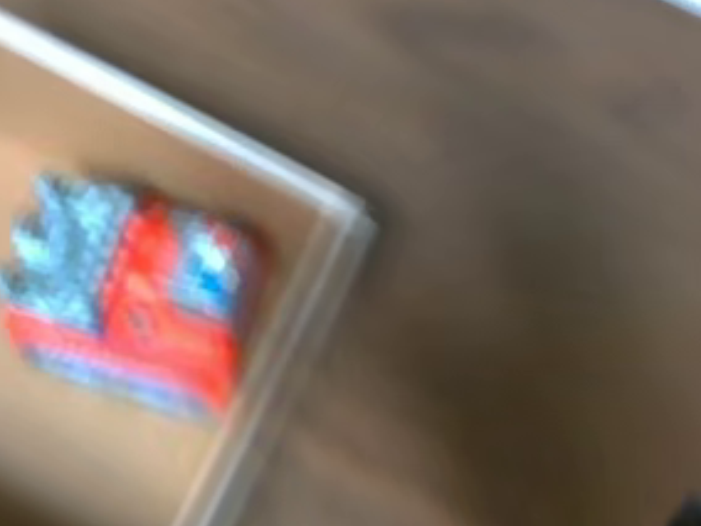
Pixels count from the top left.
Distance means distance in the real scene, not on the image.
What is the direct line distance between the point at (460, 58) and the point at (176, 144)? approximately 20.6 cm
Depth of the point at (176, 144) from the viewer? approximately 28.4 cm
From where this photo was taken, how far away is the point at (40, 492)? approximately 30.9 cm
